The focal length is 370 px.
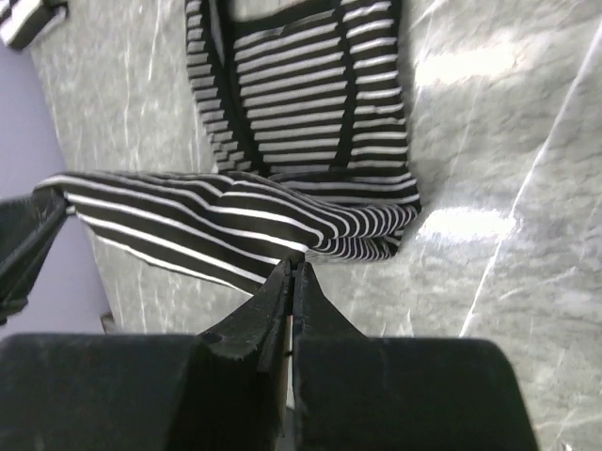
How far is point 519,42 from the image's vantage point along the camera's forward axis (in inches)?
7.26

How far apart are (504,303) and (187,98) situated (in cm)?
32.3

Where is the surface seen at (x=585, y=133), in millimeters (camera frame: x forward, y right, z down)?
(179, 136, -44)

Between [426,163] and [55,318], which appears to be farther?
[55,318]

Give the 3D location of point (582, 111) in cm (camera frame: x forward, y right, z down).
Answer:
(17.7, 13.3, -5.5)

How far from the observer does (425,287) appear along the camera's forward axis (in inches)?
10.14

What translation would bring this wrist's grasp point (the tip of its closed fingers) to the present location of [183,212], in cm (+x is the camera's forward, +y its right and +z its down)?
(3.0, -5.5, -2.4)

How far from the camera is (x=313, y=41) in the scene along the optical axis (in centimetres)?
24.9

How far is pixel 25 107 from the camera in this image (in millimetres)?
596

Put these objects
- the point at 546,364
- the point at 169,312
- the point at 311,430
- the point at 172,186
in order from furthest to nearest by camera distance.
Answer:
the point at 169,312, the point at 546,364, the point at 172,186, the point at 311,430

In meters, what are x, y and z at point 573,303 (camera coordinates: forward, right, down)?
(0.203, 0.148, 0.045)

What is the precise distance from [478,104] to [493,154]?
0.029 metres

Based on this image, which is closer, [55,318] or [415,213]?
[415,213]

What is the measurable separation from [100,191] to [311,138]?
144 mm

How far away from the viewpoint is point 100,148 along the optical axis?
50.7 centimetres

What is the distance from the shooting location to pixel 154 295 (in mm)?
532

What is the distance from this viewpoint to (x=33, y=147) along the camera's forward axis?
0.606m

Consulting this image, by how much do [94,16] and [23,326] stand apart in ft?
1.673

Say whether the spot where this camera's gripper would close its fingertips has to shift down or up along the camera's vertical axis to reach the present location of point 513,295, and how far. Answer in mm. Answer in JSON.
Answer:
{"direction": "down", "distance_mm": 25}

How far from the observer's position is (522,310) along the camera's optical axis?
22.1cm

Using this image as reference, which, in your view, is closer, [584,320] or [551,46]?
[551,46]

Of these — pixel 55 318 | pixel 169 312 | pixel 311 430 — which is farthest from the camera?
pixel 55 318

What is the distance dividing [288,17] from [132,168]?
0.305 meters

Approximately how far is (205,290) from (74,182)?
0.254m

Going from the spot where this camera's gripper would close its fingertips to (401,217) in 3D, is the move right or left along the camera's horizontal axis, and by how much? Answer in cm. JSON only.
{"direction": "right", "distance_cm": 6.4}

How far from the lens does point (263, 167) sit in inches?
12.16

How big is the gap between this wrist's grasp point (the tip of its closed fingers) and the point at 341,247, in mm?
45
